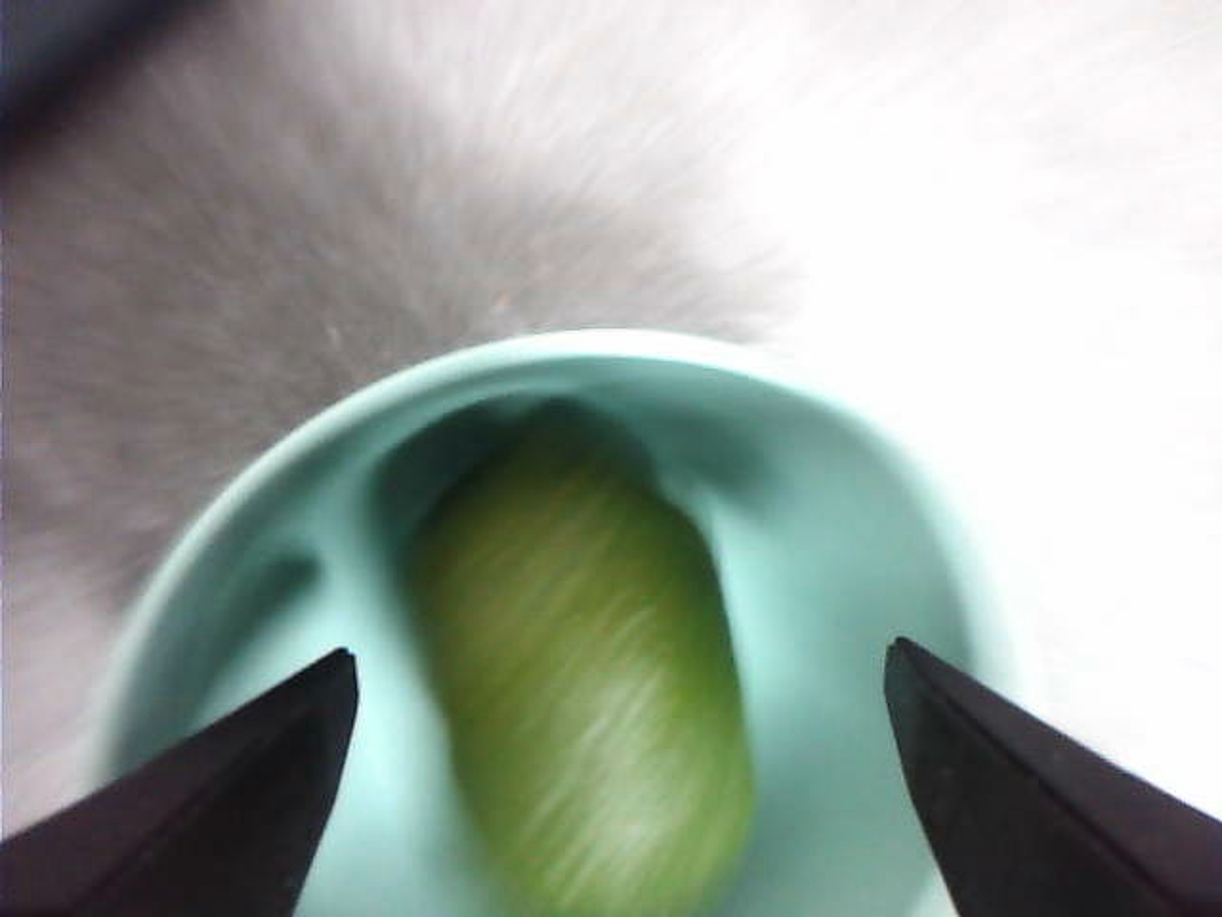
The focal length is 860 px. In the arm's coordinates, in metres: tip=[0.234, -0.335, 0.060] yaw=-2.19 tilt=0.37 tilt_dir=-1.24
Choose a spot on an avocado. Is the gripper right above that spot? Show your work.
Avocado: pixel (583, 677)
Where the gripper would land: (632, 667)
Offset right in the image ≈ -0.007 m
Offset up in the image ≈ -0.002 m
Image right, in the arm's axes = (cos(yaw), sin(yaw)) = (cos(-2.19), sin(-2.19)) = (-0.580, -0.814)
Image up, in the arm's axes = (-sin(yaw), cos(yaw)) = (0.814, -0.580)
Move = offset right · image right + offset up · image up = -0.007 · (-0.580, -0.814) + (-0.002) · (0.814, -0.580) = (0.002, 0.007) m
Target = tip + move = (0.234, -0.335) + (0.002, 0.007) = (0.236, -0.328) m
Distance to move = √(0.002² + 0.007²) = 0.007 m
Lined up (within 0.02 m)? 0.007 < 0.02, so yes
